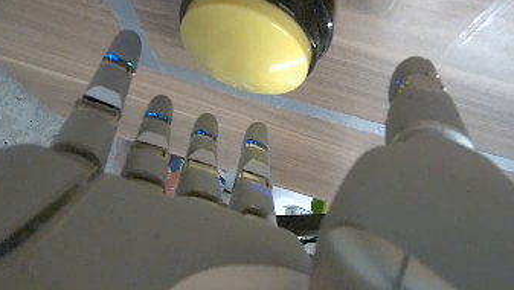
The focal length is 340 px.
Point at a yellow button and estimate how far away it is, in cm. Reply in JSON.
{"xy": [243, 37], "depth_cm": 16.4}
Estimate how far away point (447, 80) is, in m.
0.20
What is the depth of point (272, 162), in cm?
42.0
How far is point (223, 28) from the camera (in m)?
0.16
